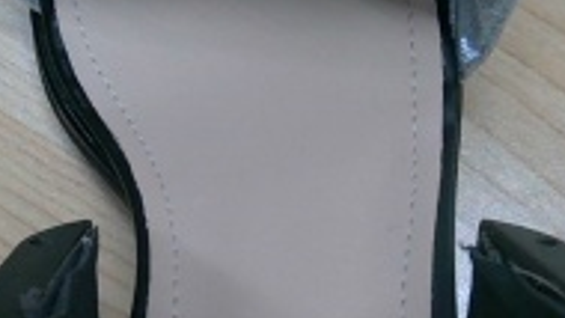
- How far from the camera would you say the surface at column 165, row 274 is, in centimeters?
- 10.1 centimeters.
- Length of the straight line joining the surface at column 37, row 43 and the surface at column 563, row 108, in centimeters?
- 11.3 centimeters.
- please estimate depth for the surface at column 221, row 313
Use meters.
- 0.097 meters.
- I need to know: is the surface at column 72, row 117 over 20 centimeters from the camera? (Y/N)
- N.
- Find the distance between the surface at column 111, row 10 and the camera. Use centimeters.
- 13.1 centimeters.
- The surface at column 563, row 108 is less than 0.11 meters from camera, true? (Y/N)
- N.
